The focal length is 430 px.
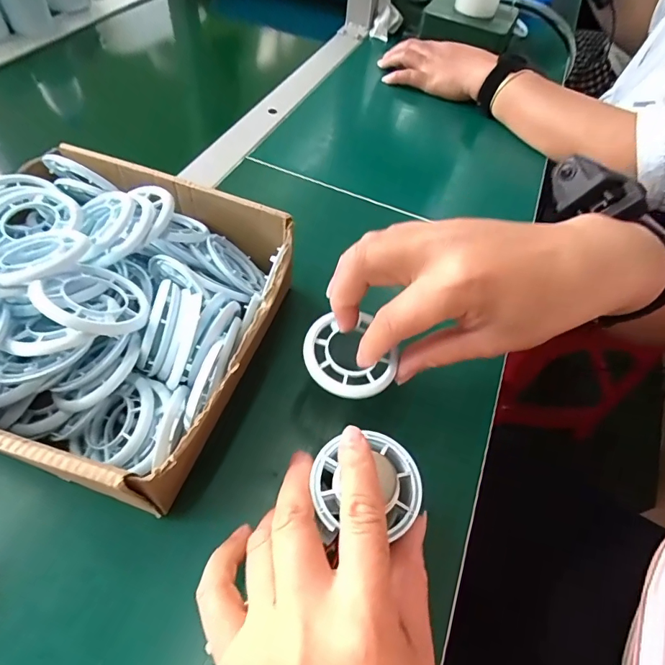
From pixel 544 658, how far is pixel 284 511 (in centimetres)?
42.5

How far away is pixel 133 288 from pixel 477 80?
0.496 meters

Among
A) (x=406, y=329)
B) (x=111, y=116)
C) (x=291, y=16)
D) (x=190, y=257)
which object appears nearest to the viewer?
(x=406, y=329)

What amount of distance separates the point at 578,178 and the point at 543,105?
291 millimetres

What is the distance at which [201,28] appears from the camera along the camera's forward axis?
2.714 feet

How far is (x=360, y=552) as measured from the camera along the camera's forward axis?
0.171 meters

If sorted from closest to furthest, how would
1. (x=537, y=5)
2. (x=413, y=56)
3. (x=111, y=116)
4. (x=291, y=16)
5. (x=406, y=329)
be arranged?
1. (x=406, y=329)
2. (x=413, y=56)
3. (x=537, y=5)
4. (x=291, y=16)
5. (x=111, y=116)

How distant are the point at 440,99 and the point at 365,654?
597mm

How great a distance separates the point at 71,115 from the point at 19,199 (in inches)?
28.21

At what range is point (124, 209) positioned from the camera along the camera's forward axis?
267mm

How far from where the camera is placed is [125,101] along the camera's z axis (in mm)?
862

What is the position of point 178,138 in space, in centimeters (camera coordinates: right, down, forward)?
(-35.3, -44.6, 97.7)

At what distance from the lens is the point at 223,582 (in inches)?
7.52

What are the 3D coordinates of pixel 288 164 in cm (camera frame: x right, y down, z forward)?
(-9.2, -34.8, 88.2)

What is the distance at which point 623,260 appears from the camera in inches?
8.64

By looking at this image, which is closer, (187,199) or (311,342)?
(311,342)

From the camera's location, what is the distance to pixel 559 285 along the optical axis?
20.7cm

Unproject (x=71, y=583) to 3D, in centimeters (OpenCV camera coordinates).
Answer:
(-13.9, 13.4, 22.7)

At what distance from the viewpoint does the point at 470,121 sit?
1.812 feet

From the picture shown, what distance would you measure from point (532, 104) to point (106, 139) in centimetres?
82.0

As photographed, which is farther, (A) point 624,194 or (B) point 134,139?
(B) point 134,139

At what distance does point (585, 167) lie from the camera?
0.839 ft

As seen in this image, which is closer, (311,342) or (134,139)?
(311,342)
